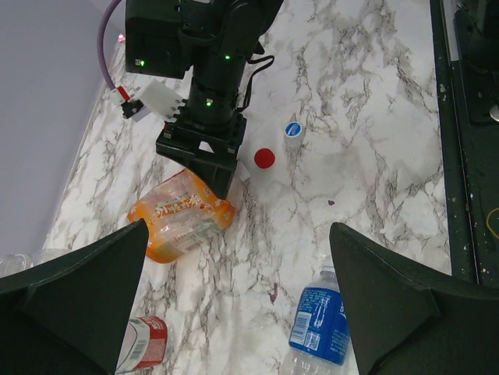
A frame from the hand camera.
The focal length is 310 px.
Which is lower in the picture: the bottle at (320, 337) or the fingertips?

the bottle at (320, 337)

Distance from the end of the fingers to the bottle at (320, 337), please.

8.7 inches

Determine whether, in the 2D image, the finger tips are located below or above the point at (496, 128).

below

